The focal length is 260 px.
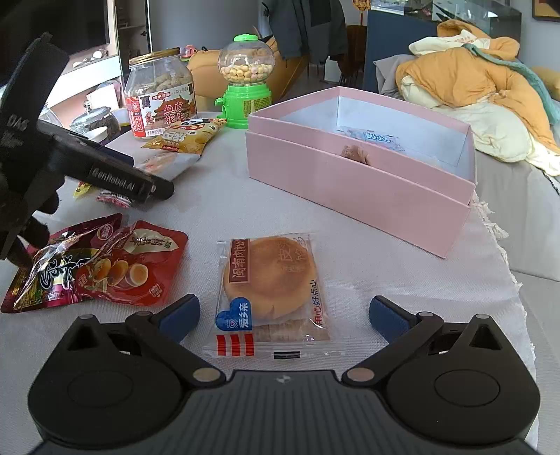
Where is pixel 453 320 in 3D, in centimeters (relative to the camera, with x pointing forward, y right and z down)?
(13.8, 11.1, 5.5)

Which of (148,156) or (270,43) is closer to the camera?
(148,156)

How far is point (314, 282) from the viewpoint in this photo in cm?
14.6

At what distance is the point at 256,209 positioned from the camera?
8.66 inches

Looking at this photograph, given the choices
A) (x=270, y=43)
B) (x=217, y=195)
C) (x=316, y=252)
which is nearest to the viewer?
(x=316, y=252)

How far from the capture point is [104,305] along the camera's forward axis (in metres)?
0.145

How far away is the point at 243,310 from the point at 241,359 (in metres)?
0.028

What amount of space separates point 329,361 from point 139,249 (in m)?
0.143

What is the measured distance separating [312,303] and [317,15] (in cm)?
143.5

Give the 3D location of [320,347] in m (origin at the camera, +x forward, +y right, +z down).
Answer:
(0.132, 0.020, 0.060)

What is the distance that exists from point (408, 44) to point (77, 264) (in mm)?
1600

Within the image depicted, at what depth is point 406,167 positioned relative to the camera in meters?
0.160

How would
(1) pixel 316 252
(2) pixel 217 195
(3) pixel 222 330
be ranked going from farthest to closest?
(2) pixel 217 195 > (1) pixel 316 252 > (3) pixel 222 330

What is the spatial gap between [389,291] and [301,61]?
4.974 feet

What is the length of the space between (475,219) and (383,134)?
0.172m

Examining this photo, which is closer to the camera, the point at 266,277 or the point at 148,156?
the point at 266,277

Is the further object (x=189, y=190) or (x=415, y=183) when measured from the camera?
(x=189, y=190)

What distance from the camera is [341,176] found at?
0.637 ft

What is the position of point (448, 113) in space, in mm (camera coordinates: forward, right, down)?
(658, 536, -399)

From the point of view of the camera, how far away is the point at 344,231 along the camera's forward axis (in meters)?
0.200

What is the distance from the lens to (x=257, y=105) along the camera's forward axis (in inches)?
13.99

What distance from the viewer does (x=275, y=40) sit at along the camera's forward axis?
1.146 m

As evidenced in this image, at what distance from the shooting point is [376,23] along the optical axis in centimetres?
98.6
